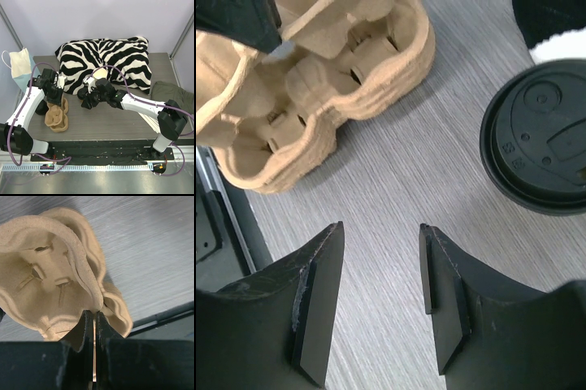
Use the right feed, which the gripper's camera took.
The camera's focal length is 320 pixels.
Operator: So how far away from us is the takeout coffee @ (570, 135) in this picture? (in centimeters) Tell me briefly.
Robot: From the lens, the takeout coffee @ (570, 135) is about 16.7 centimeters away.
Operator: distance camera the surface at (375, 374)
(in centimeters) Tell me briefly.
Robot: From the lens, the surface at (375, 374) is about 28.6 centimeters away.
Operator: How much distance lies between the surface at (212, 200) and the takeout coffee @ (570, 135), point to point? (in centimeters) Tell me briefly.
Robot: The surface at (212, 200) and the takeout coffee @ (570, 135) are 36.7 centimeters apart.
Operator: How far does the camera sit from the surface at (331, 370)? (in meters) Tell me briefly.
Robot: The estimated depth of the surface at (331, 370) from the camera is 0.300 meters.
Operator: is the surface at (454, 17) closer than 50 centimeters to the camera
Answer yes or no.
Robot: Yes.
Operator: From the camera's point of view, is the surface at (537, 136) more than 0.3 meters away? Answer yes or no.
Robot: No.
